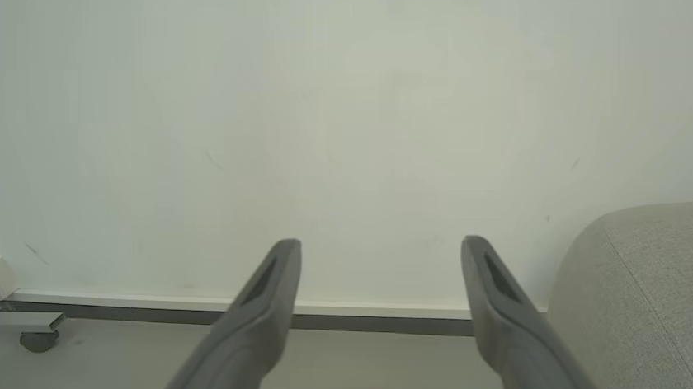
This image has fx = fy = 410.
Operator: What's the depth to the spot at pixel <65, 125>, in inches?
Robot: 28.8 in
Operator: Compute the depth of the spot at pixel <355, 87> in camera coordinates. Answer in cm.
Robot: 59.3 cm
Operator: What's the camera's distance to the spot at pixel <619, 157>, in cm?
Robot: 53.2 cm
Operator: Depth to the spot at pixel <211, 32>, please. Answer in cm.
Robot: 61.4 cm
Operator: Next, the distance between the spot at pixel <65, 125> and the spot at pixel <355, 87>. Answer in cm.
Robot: 49.5 cm
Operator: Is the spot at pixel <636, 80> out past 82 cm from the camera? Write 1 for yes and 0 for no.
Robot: 0
